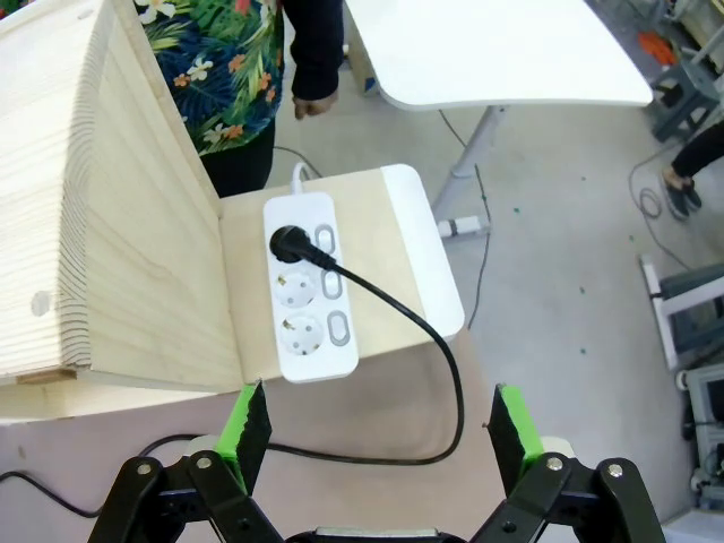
Input: I'm trying to tell which is farther from the camera, the power strip located at column 309, row 304 or the white side table located at column 497, row 51.
Output: the white side table
Input: Of the two, the surface at column 558, row 332 and the surface at column 317, row 283, which is closest to the camera?
Output: the surface at column 317, row 283
Input: The surface at column 625, row 218 is how far from the camera (centimetres)? A rough figure will do. Say it as you would aloud.
Output: one hundred sixty centimetres
Input: which is nearer, the surface at column 643, row 214 or the surface at column 666, row 485
Output: the surface at column 666, row 485
Input: Which is at less depth: the surface at column 224, row 336 or the surface at column 651, row 255?
Output: the surface at column 224, row 336
